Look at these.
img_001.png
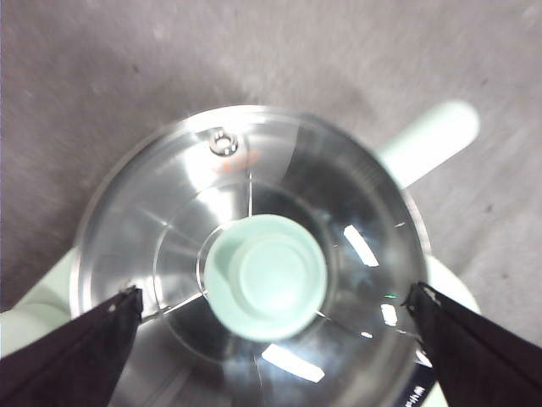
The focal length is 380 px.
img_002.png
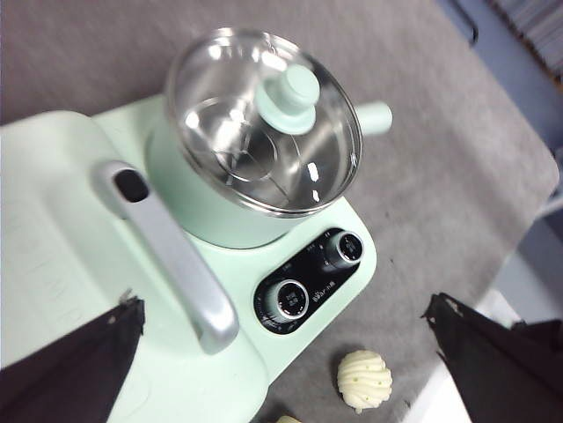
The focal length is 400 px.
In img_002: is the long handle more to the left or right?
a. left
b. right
a. left
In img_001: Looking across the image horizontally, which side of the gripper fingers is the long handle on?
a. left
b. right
b. right
